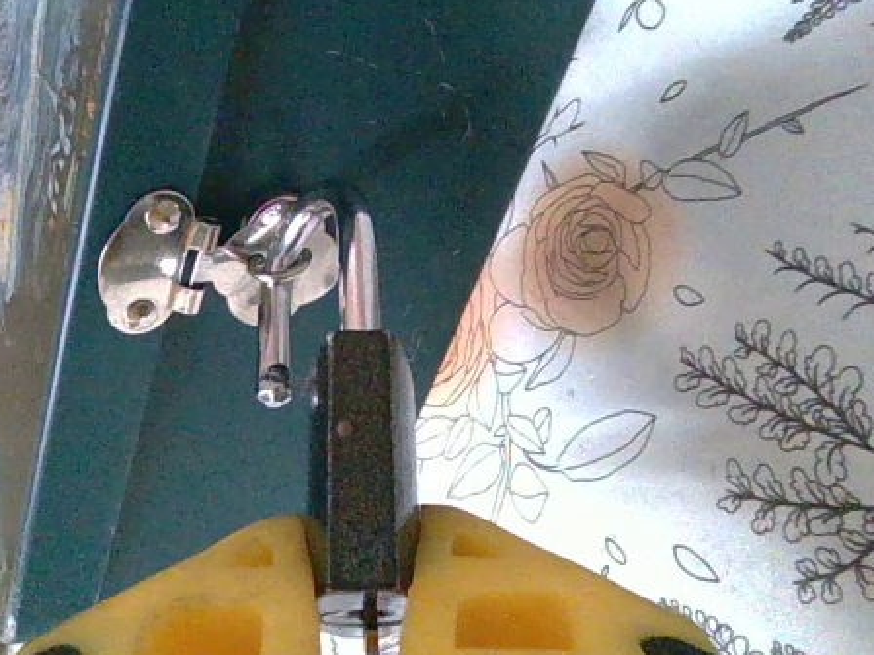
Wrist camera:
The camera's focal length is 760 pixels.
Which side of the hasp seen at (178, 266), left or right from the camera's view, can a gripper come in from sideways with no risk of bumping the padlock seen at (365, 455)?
Left.
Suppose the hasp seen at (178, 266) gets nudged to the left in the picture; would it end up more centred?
No.
